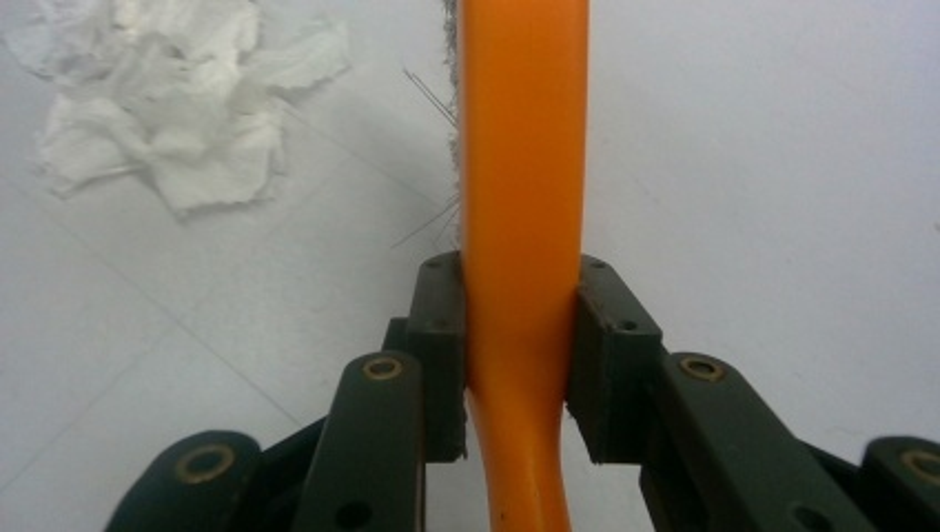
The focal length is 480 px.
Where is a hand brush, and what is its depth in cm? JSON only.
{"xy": [522, 167], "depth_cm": 8.4}
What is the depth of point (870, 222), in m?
0.195
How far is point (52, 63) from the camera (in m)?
0.214
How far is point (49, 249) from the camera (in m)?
0.174
